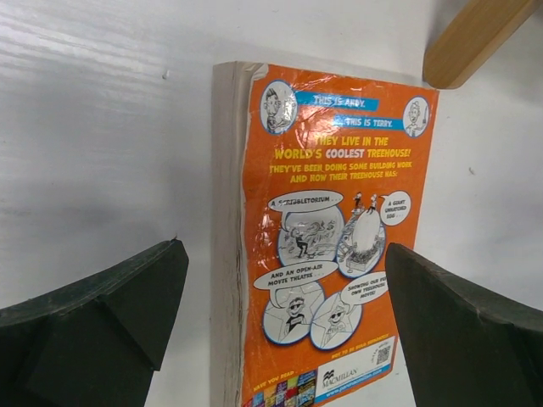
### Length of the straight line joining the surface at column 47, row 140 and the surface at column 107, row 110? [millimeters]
25 mm

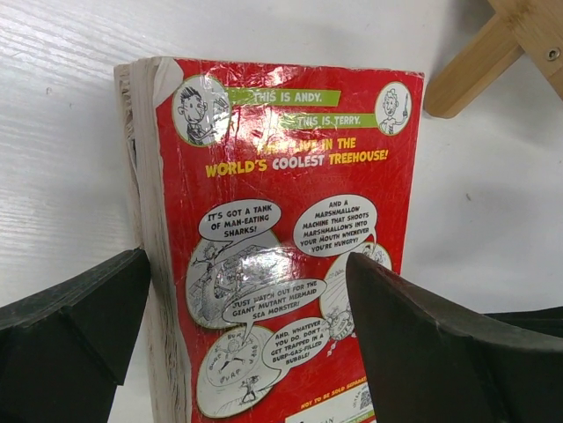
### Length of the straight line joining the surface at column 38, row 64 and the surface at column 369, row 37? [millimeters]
198 mm

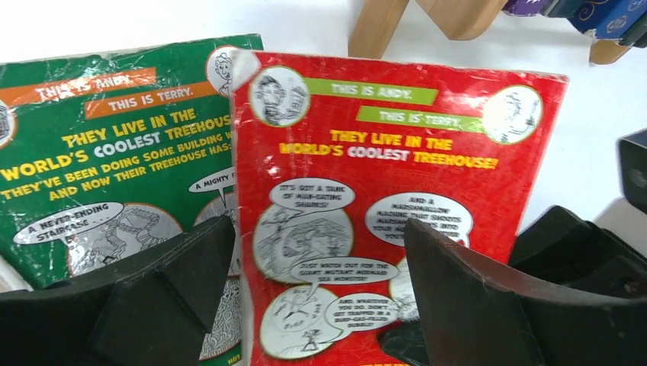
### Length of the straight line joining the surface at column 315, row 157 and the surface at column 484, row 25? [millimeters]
105 mm

